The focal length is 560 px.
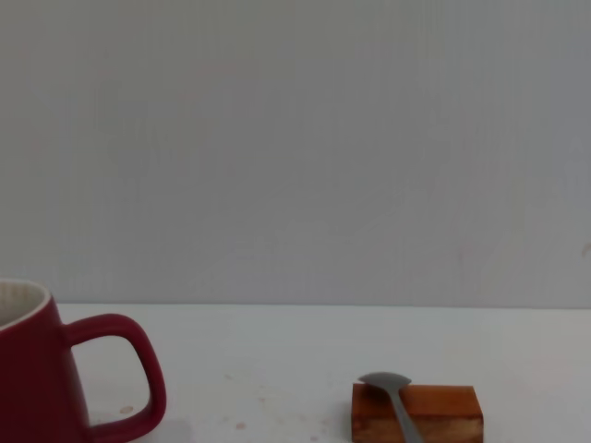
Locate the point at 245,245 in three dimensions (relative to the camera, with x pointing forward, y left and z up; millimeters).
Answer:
(436, 44, -18)

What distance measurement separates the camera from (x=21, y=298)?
0.806 ft

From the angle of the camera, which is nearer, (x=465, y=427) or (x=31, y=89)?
(x=465, y=427)

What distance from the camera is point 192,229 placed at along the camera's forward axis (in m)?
0.437

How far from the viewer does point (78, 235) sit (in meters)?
0.451

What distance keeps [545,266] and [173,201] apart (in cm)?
28.3

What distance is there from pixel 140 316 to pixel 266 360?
13.3 cm

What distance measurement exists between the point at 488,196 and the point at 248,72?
192 mm

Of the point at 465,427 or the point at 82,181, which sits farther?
the point at 82,181

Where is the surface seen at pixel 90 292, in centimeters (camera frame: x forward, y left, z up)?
(46.7, 17.5, -5.7)

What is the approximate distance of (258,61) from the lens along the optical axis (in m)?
0.391

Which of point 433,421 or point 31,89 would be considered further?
point 31,89

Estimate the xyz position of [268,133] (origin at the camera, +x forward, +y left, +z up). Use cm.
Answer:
(40.6, 2.4, 6.5)

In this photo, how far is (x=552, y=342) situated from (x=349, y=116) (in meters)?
0.203

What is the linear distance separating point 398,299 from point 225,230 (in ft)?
0.475

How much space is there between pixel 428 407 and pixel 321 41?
24.6 centimetres

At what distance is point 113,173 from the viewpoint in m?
0.431

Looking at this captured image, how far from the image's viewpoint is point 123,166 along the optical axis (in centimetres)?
42.8

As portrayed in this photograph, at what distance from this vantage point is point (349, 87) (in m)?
0.390

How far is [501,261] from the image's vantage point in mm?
417

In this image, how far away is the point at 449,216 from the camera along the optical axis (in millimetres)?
411
